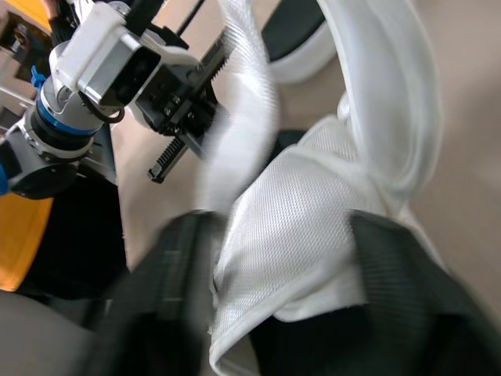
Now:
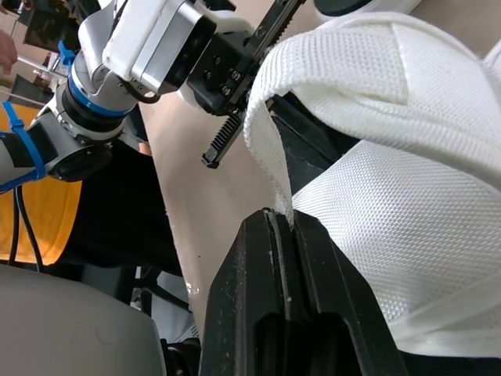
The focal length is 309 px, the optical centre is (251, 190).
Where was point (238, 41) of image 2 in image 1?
[182, 72]
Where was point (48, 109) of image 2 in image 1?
[17, 128]
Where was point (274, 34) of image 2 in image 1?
[212, 69]
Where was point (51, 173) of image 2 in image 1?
[14, 189]
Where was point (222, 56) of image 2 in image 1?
[166, 82]
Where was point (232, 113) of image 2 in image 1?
[175, 133]
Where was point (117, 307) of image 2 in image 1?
[61, 324]
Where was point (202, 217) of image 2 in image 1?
[155, 237]
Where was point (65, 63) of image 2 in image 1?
[36, 85]
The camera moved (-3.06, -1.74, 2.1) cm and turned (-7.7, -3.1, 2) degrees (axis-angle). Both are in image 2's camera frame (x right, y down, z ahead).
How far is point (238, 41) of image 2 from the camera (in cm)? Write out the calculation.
In image 1: (182, 72)
Lens distortion: small
Without the rotation = (182, 72) rotated by (7.7, 3.1, -2) degrees = (191, 26)
Parallax in x = 191 − 238 = -47 px
Pixels from centre = 191 − 251 = -60 px
Depth = (focal length × move right − pixels from centre × move ahead) ÷ parallax = (309 × (-3.06) − (-60) × 2.1) ÷ (-47) = (-945.54 − (-126)) ÷ (-47) = -819.54 ÷ (-47) = 17.4 cm
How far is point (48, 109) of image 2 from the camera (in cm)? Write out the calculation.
In image 1: (17, 128)
Lens distortion: small
Without the rotation = (17, 128) rotated by (7.7, 3.1, -2) degrees = (32, 95)
Parallax in x = 32 − 48 = -16 px
Pixels from centre = 32 − 251 = -219 px
Depth = (focal length × move right − pixels from centre × move ahead) ÷ parallax = (309 × (-3.06) − (-219) × 2.1) ÷ (-16) = (-945.54 − (-459.9)) ÷ (-16) = -485.64 ÷ (-16) = 30.4 cm
